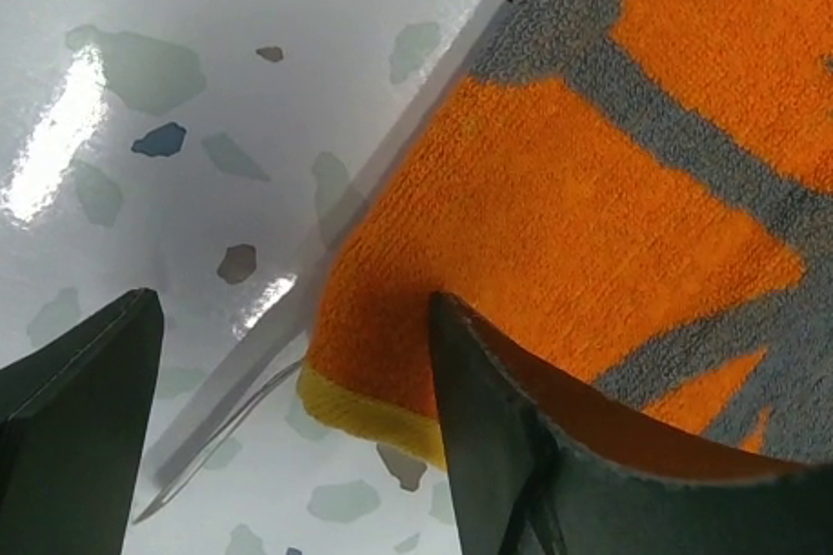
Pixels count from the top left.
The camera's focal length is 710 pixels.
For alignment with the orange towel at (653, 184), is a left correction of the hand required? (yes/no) No.
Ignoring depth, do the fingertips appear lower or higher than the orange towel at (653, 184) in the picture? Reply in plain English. In the picture, the fingertips appear lower than the orange towel at (653, 184).
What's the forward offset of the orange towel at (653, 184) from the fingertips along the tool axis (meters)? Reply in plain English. The gripper's remaining advance to be level with the orange towel at (653, 184) is 0.019m.
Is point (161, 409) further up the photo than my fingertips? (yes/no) No.
